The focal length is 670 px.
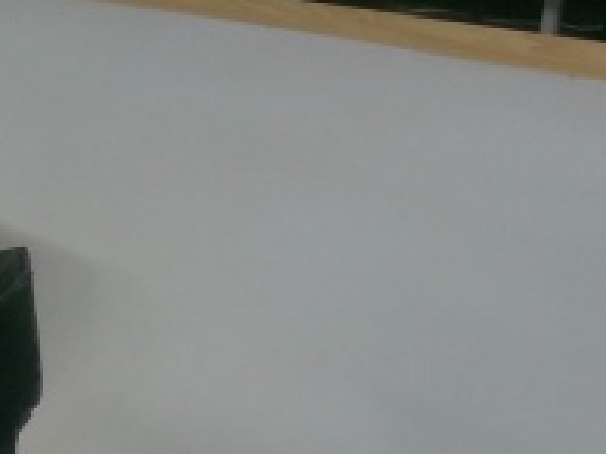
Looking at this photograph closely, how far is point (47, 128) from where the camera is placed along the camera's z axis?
0.372 m

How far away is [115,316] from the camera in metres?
0.256

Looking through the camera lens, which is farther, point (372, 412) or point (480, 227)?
point (480, 227)

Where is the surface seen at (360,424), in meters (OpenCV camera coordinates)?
(0.018, 0.063, 0.212)

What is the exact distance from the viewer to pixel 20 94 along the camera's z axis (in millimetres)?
405

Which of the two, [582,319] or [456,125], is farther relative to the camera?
[456,125]

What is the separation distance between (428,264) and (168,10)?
374 millimetres

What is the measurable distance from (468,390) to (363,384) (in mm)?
34

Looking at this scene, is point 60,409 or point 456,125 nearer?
point 60,409

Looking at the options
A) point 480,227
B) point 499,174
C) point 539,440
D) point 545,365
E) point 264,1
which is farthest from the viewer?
point 264,1

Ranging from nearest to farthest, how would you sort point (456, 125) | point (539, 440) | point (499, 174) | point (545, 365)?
1. point (539, 440)
2. point (545, 365)
3. point (499, 174)
4. point (456, 125)

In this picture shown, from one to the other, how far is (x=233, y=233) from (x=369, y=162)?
0.261 feet

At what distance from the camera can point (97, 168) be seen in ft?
1.107

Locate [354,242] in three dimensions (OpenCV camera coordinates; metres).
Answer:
(0.021, 0.007, 0.281)

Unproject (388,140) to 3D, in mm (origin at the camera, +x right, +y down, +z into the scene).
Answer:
(43, -43, 341)

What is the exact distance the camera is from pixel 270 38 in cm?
44.8

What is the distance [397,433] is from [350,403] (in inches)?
0.73

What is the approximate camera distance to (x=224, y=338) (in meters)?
0.244

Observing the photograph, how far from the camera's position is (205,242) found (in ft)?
0.940

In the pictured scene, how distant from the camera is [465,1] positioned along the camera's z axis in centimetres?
176.8

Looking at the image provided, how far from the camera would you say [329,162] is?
329 mm

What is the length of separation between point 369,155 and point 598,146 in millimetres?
110

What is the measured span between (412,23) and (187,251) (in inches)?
11.91
